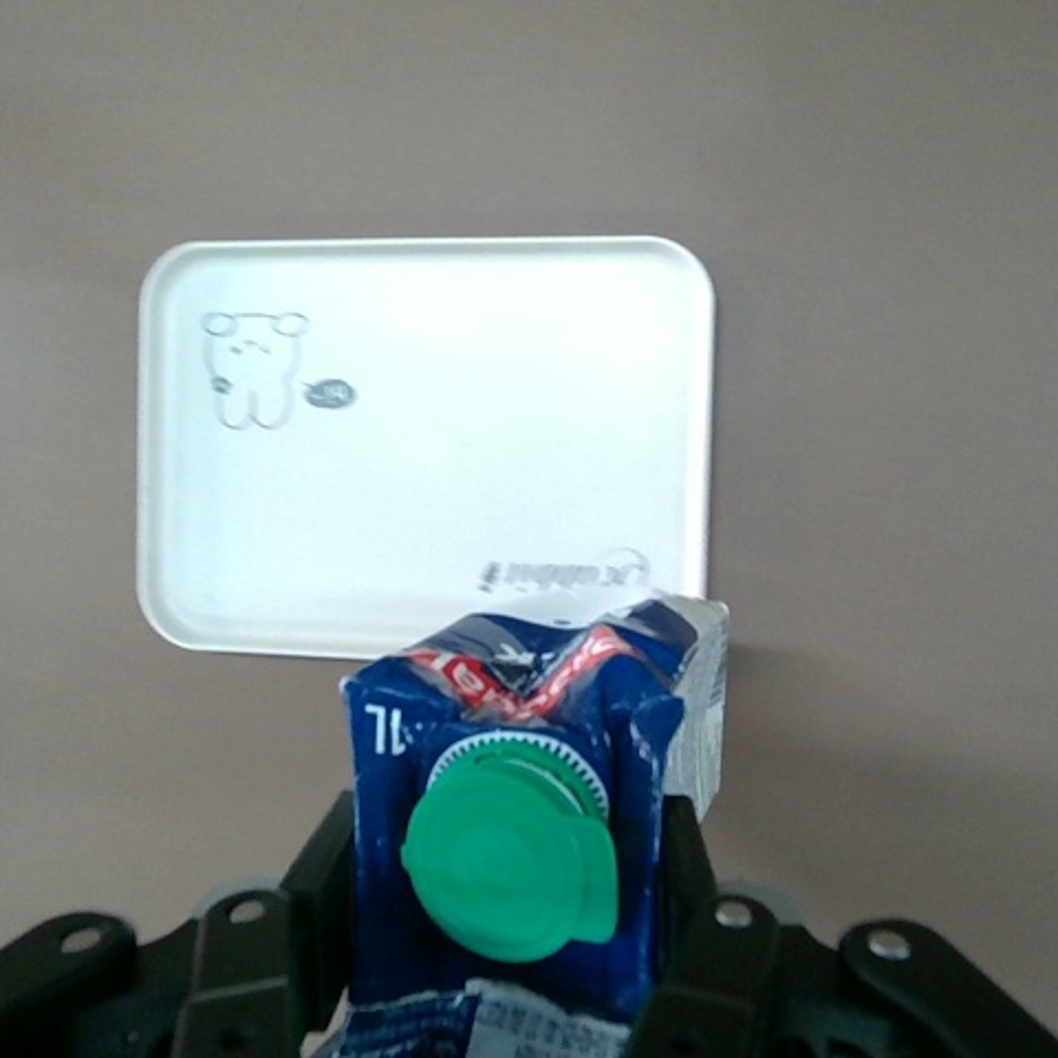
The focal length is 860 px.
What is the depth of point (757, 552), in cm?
44.0
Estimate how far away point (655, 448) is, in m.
0.444
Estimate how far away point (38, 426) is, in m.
0.495
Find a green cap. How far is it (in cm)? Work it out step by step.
Pixel: (510, 849)
Edges: (489, 732), (524, 960)
Span in pixels = √((524 - 489)² + (960 - 732)²) = 231 px
True span ≈ 3.3 cm
Distance = focal length × true span / span in pixels = 860 × 3.3 / 231 = 12.3 cm
